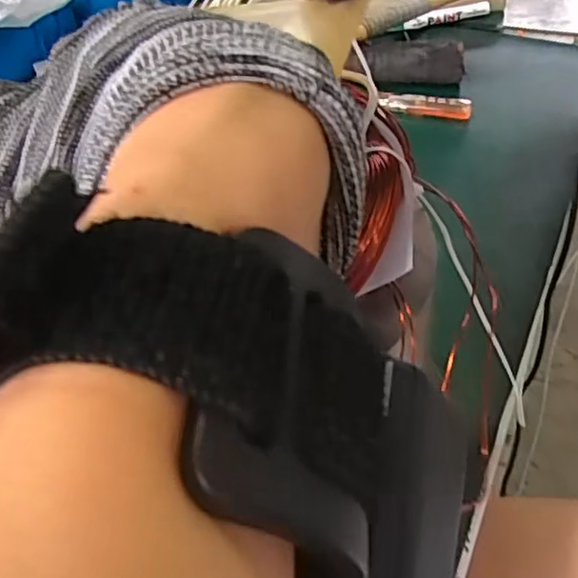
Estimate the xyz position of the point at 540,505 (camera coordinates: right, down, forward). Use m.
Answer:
(0.193, 0.160, 0.503)

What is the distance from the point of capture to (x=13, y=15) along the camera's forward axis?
52.4cm

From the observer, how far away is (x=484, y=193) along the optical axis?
456mm

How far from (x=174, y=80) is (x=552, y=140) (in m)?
0.467

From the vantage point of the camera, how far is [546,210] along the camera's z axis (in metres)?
0.435

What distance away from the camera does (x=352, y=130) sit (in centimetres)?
11.2

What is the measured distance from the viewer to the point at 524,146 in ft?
1.628

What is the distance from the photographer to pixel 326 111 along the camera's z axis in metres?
0.111

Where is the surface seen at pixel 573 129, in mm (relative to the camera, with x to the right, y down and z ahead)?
(238, -135, 504)

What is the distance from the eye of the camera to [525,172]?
1.553ft

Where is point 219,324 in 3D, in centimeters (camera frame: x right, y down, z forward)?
(-0.7, 0.3, 6.9)

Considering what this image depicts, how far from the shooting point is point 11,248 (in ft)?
0.209

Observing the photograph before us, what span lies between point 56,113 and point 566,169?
1.357ft

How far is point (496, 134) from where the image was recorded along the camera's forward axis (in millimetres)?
511
